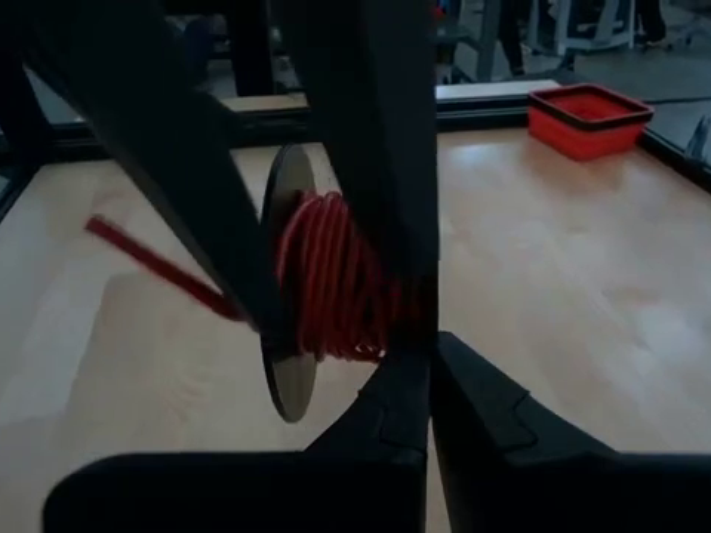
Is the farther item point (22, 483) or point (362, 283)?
point (22, 483)

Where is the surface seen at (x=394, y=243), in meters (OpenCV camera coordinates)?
(0.008, -0.004, 0.093)

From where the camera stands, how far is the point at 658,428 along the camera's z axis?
0.276 meters

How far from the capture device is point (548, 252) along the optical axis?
420 millimetres

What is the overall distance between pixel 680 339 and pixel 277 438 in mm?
289

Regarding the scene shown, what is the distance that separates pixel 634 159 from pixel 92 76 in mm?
643

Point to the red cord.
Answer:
(335,282)

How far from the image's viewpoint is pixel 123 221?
467 mm

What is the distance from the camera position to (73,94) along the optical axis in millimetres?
60

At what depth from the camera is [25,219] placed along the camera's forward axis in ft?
1.546

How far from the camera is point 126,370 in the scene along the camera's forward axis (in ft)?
1.061

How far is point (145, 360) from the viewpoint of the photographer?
330 millimetres

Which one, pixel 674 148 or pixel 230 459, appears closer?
pixel 230 459

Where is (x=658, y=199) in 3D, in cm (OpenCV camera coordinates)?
(32.2, -7.2, 49.2)

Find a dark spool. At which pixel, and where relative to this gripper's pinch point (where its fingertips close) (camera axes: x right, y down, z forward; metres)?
(286, 289), offset (-0.032, -0.014, 0.001)

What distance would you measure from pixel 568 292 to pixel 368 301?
1.037ft

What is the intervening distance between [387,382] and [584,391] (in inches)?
10.67

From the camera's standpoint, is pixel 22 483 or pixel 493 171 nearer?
pixel 22 483

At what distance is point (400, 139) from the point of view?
0.076 metres
